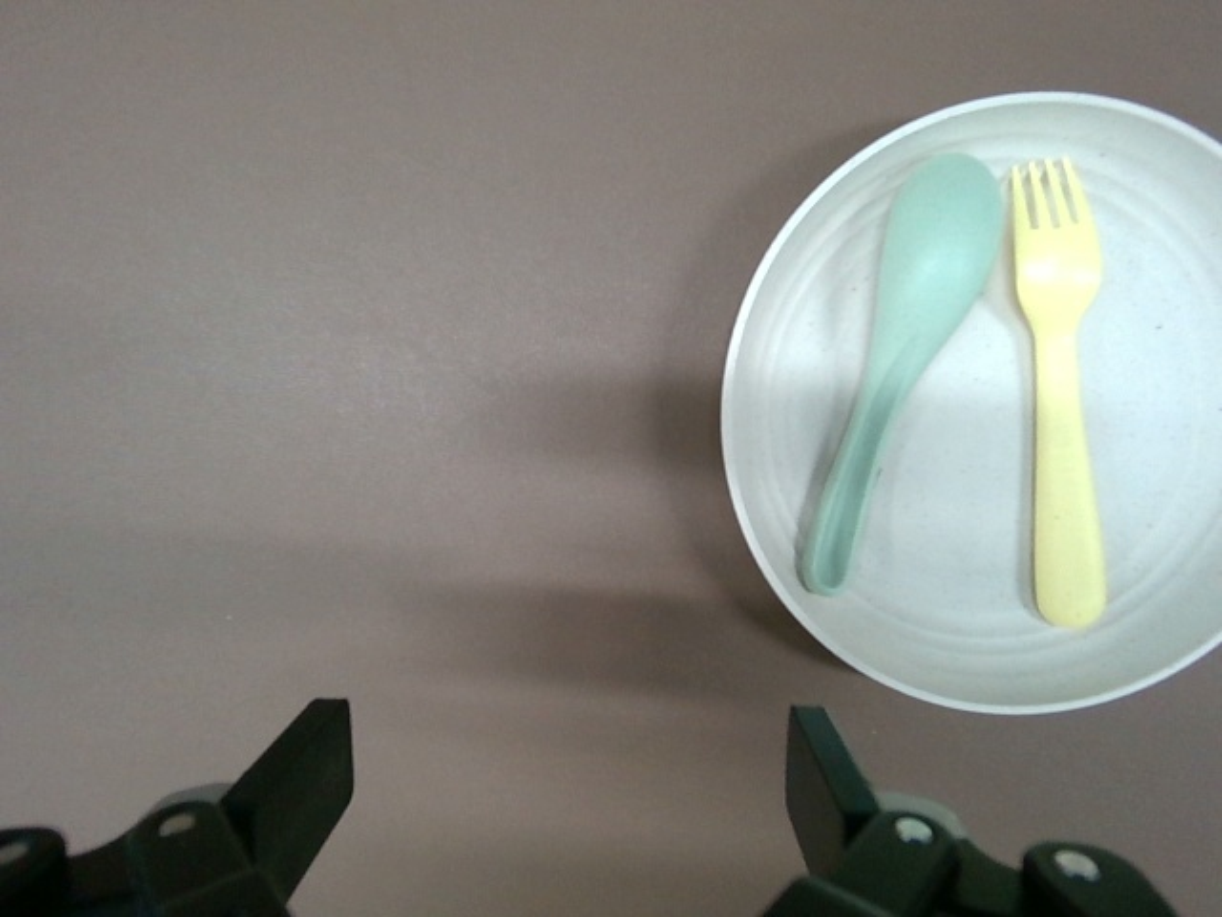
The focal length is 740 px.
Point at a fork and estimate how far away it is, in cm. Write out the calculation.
Location: (1058, 262)
Edges: (1053, 163), (1074, 625)
Span in the image = sqrt((1074 - 1053)**2 + (625 - 163)**2) = 462 px
True span ~ 15.9 cm
Distance from the camera = focal length * true span / span in the image = 740 * 15.9 / 462 = 25.5 cm
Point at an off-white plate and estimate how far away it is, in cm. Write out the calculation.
Location: (936, 616)
Edges: (971, 104), (971, 709)
Span in the image = 709 - 104 = 605 px
True span ~ 19.7 cm
Distance from the camera = focal length * true span / span in the image = 740 * 19.7 / 605 = 24.1 cm
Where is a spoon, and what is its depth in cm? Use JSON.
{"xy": [944, 224], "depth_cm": 23.6}
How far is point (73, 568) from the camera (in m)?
0.268
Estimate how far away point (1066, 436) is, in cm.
25.5
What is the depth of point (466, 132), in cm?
25.7
